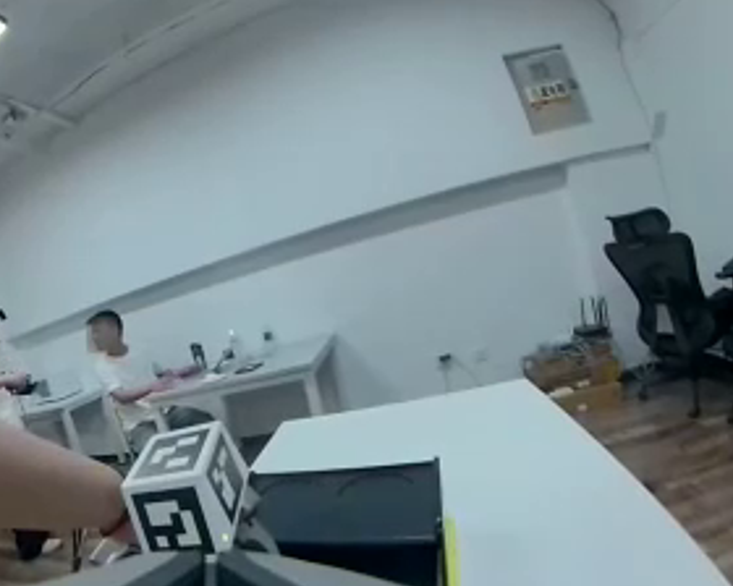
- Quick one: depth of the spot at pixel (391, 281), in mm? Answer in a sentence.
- The range from the camera to the spot at pixel (391, 281) is 2751mm.
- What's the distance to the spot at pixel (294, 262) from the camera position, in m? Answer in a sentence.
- The camera sees the spot at pixel (294, 262) at a depth of 2.736m.
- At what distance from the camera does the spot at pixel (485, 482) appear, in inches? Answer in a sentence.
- The spot at pixel (485, 482) lies at roughly 22.2in from the camera.
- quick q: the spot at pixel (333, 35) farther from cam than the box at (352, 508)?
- Yep
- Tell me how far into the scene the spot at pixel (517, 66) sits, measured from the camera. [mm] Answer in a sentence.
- The z-distance from the camera to the spot at pixel (517, 66) is 2613mm.
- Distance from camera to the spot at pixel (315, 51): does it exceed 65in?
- Yep
